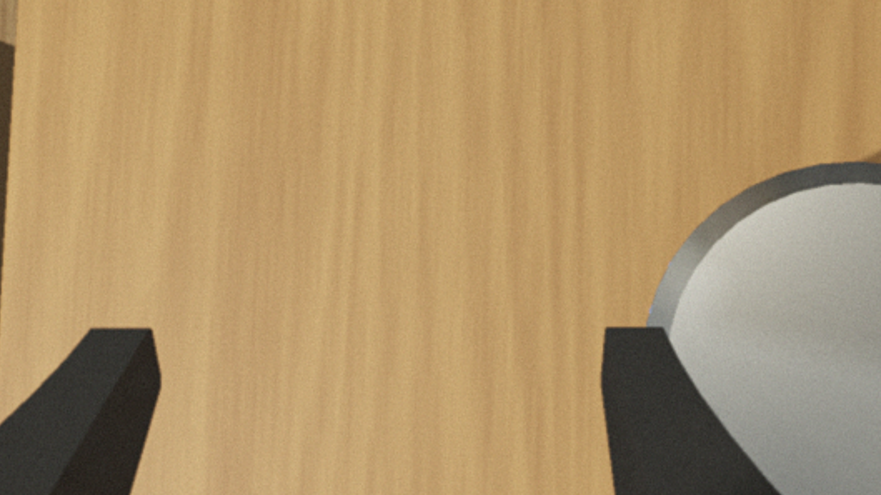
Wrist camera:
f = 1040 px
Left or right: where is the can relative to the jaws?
Right
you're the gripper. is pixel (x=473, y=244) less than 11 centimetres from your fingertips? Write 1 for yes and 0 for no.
0
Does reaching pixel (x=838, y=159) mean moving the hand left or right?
Right
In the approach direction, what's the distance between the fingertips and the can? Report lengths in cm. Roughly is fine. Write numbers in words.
Three centimetres
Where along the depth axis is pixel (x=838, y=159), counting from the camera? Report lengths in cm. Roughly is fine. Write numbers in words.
Twenty-eight centimetres
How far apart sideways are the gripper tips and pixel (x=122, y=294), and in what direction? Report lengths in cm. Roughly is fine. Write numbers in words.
Left by ten centimetres
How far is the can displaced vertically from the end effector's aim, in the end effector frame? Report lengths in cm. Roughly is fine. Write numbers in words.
Down by two centimetres
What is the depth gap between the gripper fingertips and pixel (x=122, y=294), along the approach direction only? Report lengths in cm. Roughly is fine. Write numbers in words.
Sixteen centimetres
